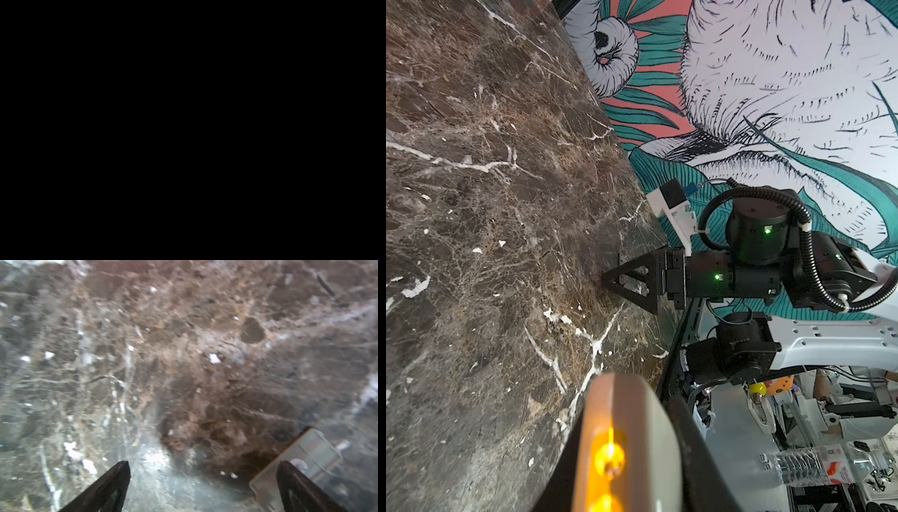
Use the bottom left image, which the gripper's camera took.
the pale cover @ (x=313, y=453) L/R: right
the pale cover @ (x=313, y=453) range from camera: 3.8 inches
